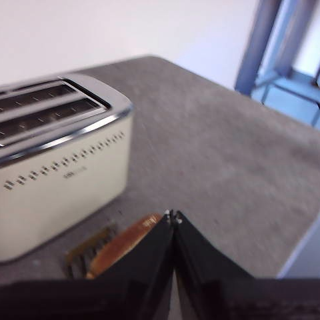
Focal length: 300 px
Question: Along the viewing direction, how far away is the bread near (122, 243) (cm)? Format: JSON
Answer: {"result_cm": 29.1}

Question: Range to the rack near (89, 249) (cm)? Format: JSON
Answer: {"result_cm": 43.7}

Question: How far does the toaster near (43, 167) lie from the point of view of this shot (cm)? Format: JSON
Answer: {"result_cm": 34.9}

Question: Find the depth of the spot at pixel (101, 246). [cm] Format: JSON
Answer: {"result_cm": 44.2}

